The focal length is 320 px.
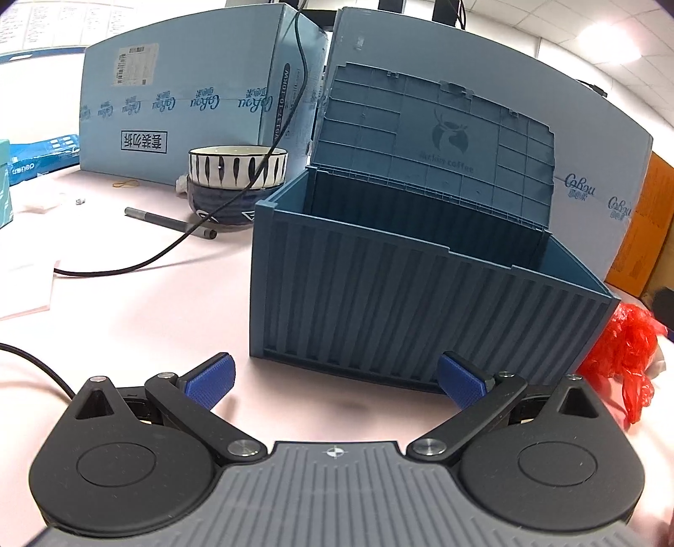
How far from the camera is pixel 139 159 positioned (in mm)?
420

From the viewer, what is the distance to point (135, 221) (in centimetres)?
30.3

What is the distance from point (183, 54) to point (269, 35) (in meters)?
0.144

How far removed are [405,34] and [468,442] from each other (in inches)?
14.73

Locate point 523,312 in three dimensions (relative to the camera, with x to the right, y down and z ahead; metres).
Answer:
(0.088, 0.014, 0.128)

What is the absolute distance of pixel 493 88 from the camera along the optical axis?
272 millimetres

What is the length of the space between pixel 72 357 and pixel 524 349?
0.257m

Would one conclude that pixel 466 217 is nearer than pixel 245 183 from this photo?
Yes

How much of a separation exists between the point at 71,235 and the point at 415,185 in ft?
1.137

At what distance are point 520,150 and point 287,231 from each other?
0.654 ft

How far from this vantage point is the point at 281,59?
12.28 inches

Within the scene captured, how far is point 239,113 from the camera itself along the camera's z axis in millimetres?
344

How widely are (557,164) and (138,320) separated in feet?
1.483

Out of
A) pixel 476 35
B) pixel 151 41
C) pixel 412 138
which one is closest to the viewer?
pixel 412 138

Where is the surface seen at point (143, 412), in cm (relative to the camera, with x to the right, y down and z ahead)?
(-5.9, 4.0, 7.9)

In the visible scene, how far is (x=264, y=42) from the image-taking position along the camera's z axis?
0.291 metres

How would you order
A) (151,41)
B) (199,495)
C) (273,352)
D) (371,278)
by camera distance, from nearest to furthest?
(199,495) < (371,278) < (273,352) < (151,41)

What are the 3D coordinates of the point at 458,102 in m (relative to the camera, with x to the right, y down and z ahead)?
(0.096, -0.140, 0.202)

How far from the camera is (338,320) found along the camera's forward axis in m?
0.154

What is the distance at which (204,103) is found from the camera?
34.9 cm

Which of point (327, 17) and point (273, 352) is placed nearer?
point (273, 352)

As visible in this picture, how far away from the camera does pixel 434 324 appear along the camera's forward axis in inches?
5.71
